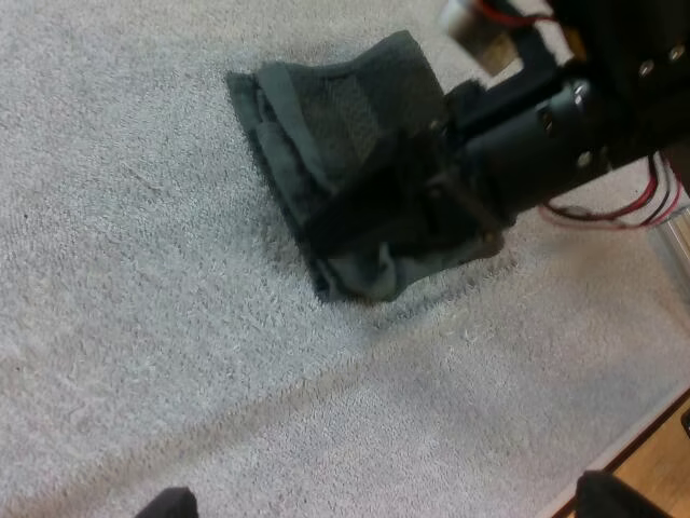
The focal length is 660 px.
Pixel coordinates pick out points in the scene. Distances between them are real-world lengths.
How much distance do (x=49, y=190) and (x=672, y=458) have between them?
43.0cm

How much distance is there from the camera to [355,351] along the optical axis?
0.366m

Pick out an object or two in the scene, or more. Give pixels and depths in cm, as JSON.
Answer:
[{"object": "folded towel", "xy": [334, 119], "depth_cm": 40.3}]

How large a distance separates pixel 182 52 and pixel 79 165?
3.53 inches

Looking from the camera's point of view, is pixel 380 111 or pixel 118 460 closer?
pixel 118 460

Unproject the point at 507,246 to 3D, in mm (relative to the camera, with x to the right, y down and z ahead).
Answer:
(103, -16, 452)

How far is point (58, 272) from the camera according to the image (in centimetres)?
29.6

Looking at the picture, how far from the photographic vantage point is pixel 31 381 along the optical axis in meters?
0.281

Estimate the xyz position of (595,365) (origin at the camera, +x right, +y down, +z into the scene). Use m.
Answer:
(0.168, 0.067, 0.465)

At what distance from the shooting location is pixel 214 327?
32.7 centimetres

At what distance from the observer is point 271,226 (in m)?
0.359

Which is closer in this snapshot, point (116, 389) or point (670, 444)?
point (116, 389)

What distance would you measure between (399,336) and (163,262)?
142 millimetres

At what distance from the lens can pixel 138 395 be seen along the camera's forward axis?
30.1 centimetres

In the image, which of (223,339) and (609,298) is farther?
(609,298)

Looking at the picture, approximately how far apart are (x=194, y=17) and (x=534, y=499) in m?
0.345

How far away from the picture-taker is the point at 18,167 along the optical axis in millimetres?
298

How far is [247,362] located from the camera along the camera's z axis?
33.2 cm
